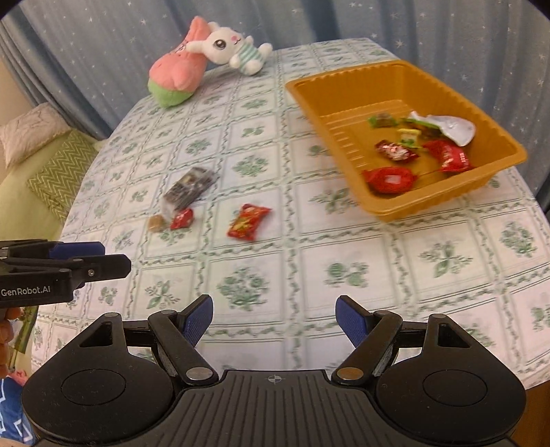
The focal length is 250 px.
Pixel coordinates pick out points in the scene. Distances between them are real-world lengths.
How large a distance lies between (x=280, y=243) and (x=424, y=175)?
0.612 feet

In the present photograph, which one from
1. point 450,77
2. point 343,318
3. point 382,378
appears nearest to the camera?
point 382,378

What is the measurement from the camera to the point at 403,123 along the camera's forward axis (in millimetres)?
313

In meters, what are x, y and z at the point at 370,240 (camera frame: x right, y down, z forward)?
(0.093, 0.003, 0.237)

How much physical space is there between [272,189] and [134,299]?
0.715ft

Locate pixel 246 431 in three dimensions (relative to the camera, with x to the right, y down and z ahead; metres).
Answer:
(-0.005, 0.037, 0.039)

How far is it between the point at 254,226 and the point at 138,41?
3.310 ft

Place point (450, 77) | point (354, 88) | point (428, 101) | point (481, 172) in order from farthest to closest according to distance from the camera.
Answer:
point (450, 77)
point (354, 88)
point (428, 101)
point (481, 172)

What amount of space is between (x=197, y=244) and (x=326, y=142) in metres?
0.18

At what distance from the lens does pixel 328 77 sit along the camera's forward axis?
1.069ft

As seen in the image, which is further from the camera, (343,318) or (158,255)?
(158,255)

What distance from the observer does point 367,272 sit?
222 millimetres

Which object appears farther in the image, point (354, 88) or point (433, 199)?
point (354, 88)

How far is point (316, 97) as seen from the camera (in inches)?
13.49

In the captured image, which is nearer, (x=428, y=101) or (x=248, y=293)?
(x=248, y=293)

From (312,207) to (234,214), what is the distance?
0.09 metres

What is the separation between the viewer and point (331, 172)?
298mm

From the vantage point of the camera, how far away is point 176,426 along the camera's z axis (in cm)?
3.8

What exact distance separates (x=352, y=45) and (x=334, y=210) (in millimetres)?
578

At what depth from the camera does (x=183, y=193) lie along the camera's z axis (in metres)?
0.32

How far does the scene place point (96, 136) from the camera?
1.13m

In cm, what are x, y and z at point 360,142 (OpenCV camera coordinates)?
(11.5, -12.7, 31.3)

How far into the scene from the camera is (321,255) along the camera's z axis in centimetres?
24.4
